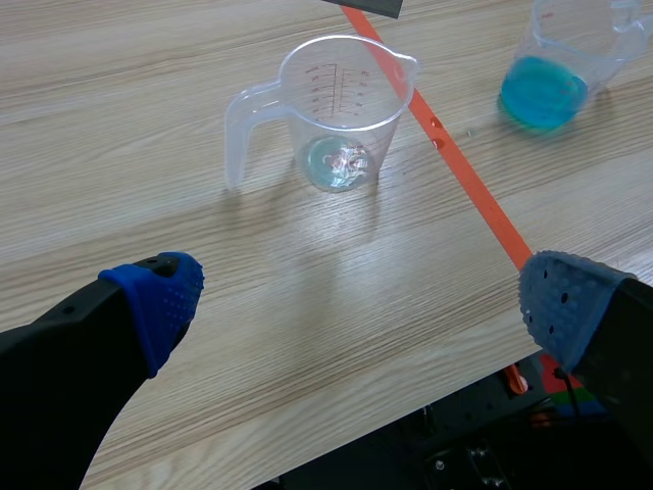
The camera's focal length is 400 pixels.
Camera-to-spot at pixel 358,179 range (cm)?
33.0
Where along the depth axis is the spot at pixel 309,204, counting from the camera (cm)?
33.5
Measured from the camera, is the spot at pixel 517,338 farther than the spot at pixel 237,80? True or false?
False
